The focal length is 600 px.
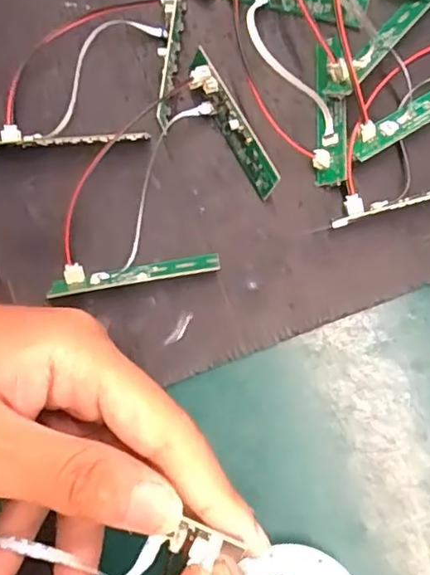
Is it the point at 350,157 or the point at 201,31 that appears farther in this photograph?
the point at 201,31

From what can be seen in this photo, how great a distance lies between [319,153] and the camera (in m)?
0.296

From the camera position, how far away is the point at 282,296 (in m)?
0.295

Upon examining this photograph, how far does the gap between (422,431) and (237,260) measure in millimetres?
124

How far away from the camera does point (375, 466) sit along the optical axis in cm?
28.6

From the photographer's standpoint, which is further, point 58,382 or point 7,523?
point 7,523

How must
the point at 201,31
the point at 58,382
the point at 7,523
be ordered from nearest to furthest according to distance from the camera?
the point at 58,382, the point at 7,523, the point at 201,31

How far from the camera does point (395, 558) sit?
0.916 feet

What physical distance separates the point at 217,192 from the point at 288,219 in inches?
1.55

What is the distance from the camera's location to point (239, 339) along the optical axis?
0.297m

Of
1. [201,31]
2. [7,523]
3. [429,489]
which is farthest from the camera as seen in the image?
[201,31]

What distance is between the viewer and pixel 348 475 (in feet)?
0.938

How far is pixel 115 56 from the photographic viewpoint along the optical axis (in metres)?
0.319

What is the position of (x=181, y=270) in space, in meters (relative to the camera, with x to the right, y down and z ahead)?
(-0.016, -0.009, 0.294)

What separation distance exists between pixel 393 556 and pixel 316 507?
4.2 centimetres

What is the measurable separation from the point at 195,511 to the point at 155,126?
0.633ft

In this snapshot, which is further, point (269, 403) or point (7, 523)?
point (269, 403)

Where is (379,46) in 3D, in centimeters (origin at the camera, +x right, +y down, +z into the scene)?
(8.4, -12.3, 29.5)

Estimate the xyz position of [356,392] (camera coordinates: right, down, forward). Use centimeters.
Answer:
(7.0, 5.2, 29.2)

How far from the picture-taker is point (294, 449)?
0.950 ft

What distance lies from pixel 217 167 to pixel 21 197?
105 mm

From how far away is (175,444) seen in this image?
17.8cm

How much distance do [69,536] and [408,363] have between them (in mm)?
175
